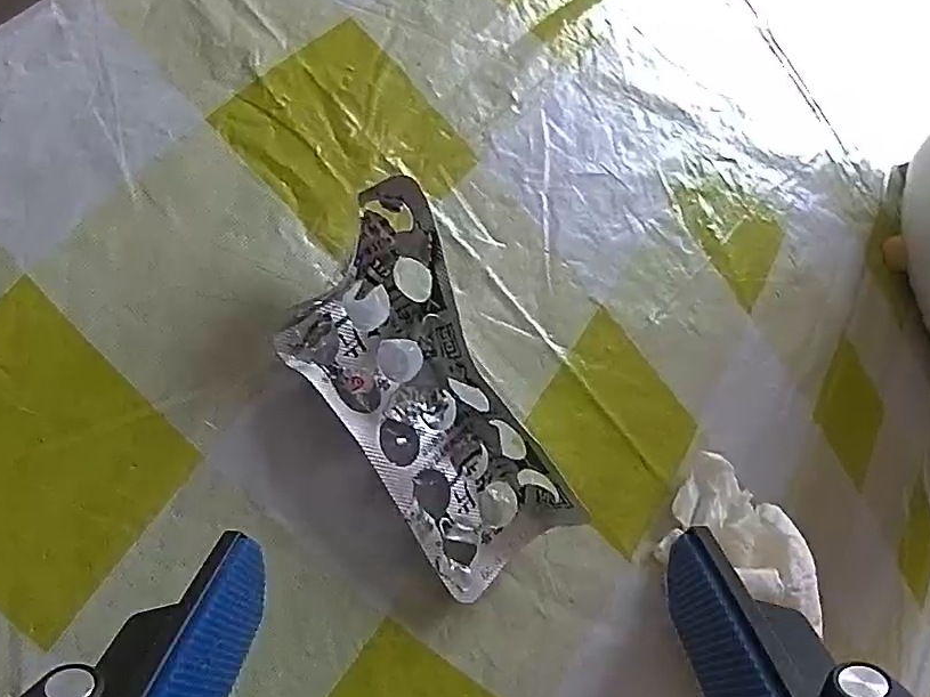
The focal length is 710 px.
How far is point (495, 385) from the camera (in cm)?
18.7
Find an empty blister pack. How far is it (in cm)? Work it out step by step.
Pixel: (426, 399)
Opposite edges: (347, 266), (539, 534)
Apparent span = √((539 − 347)² + (534 − 266)²) = 330 px
True span ≈ 8.4 cm
Depth = focal length × true span / apparent span = 710 × 8.4 / 330 = 18.1 cm
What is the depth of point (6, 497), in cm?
11.9
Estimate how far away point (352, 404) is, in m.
0.16
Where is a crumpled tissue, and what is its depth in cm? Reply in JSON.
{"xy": [745, 525], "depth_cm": 20.2}
